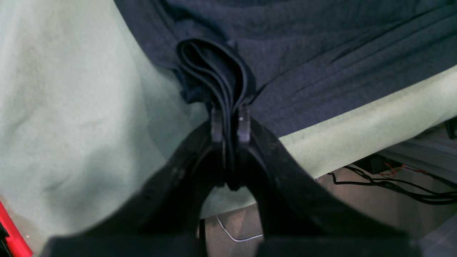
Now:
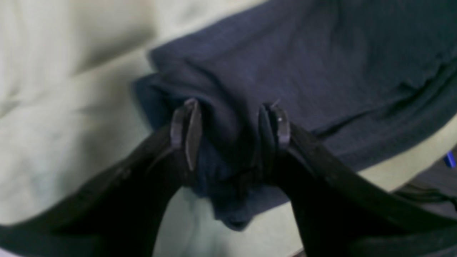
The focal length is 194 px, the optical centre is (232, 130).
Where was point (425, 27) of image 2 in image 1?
out of view
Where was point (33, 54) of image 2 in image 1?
out of view
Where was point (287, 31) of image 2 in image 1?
out of view
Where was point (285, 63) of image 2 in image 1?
out of view
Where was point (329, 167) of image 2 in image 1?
on the gripper
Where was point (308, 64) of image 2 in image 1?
out of view
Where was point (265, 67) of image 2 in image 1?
out of view
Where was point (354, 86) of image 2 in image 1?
out of view
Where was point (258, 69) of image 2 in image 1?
out of view
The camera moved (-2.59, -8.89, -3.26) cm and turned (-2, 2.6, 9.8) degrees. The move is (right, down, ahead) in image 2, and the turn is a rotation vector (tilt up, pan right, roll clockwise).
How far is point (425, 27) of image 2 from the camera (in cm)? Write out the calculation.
Same point in image 1: out of view, so can't triangulate
Depth ~ 15.5 cm
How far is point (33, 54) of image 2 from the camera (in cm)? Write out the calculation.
Same point in image 1: out of view, so can't triangulate
Depth ~ 12.1 cm
